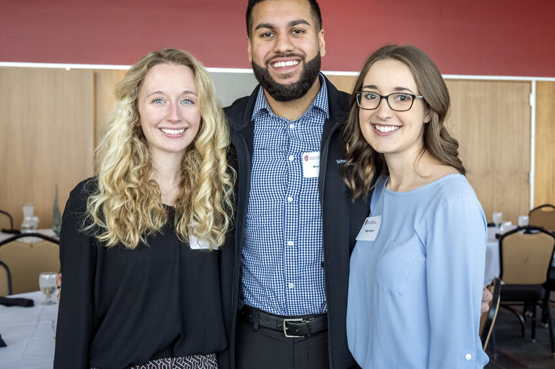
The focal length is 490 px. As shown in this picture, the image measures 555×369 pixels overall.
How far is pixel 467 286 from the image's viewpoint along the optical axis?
1459mm

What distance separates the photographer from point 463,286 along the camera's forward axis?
1.46 meters

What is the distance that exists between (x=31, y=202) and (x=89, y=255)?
5397 mm

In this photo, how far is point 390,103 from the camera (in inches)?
67.6

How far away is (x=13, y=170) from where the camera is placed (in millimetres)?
6449

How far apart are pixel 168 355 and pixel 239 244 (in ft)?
1.69

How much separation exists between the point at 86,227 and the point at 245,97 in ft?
3.44

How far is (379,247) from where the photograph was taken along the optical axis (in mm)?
1735

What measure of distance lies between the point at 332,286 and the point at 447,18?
6542 millimetres

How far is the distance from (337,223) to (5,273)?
2221 millimetres

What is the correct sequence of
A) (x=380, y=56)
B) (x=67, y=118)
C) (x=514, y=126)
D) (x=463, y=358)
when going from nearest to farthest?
(x=463, y=358) → (x=380, y=56) → (x=67, y=118) → (x=514, y=126)

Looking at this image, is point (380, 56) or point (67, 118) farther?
point (67, 118)

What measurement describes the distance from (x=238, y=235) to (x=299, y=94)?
2.25ft

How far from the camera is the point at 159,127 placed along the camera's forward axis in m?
1.88

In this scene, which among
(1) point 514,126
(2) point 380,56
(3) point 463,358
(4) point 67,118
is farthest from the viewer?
(1) point 514,126

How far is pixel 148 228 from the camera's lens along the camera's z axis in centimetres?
183

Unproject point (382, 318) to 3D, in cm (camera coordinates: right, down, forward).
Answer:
(35, 45, 164)

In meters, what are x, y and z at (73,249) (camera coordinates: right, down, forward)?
(-0.73, 0.23, 1.75)

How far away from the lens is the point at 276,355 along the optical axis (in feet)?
6.65

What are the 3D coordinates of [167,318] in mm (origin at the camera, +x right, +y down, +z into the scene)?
(-394, 484, 1759)

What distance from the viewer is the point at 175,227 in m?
1.85

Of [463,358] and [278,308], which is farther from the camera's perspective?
[278,308]
